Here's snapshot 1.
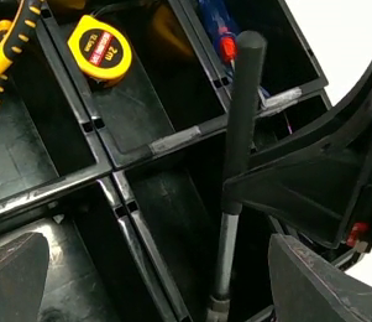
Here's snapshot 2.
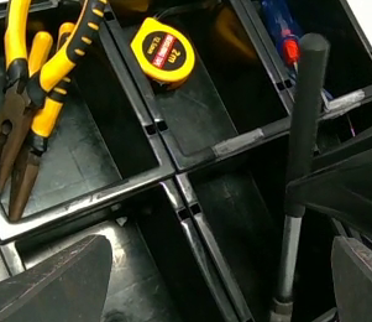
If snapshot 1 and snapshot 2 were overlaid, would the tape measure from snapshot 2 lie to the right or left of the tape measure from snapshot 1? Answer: Right.
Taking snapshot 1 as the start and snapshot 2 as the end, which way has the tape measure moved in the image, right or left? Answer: Right.
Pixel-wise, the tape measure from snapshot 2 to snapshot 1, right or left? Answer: Left.
